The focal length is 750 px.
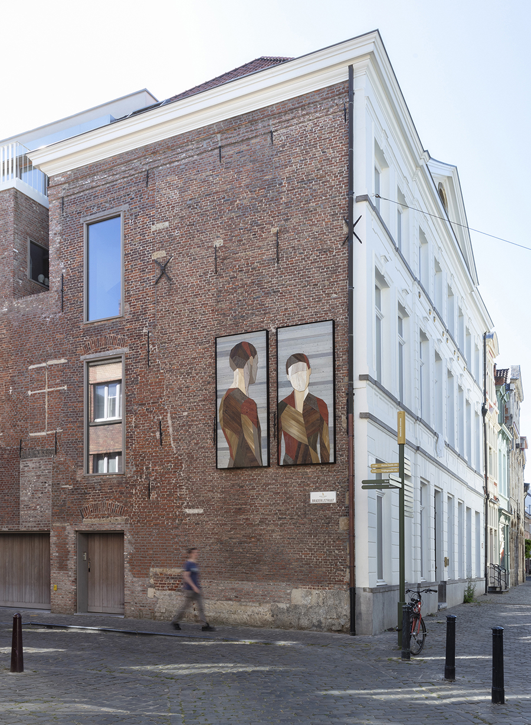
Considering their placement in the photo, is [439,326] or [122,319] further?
[439,326]

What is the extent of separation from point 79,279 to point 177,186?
11.9ft

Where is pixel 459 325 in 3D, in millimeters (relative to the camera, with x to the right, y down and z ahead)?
(8039, -1529, 30953)

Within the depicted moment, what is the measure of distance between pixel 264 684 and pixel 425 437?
44.2 ft

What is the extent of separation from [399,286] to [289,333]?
4.27 meters

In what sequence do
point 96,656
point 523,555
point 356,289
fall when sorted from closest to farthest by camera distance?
point 96,656, point 356,289, point 523,555

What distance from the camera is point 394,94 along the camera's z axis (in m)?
17.5

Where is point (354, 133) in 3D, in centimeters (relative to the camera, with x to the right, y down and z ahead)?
(188, -482, 1570)

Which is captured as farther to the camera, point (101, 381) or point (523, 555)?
point (523, 555)

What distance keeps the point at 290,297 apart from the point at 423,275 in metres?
8.27

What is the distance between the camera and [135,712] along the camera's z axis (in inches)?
305

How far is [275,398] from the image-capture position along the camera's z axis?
15.7m

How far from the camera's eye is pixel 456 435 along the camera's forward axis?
28.4 m

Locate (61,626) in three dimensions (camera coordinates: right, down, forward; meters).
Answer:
(-4.20, 5.42, 15.32)

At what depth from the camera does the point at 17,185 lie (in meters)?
21.0

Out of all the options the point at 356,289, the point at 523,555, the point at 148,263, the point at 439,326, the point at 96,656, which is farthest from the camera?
the point at 523,555

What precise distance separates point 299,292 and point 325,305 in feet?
2.28

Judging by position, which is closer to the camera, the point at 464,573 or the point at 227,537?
the point at 227,537

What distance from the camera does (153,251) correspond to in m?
18.0

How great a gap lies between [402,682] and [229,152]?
12.1 metres

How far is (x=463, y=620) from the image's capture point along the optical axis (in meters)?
19.0

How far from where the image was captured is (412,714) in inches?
312

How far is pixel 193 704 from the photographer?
8102 mm
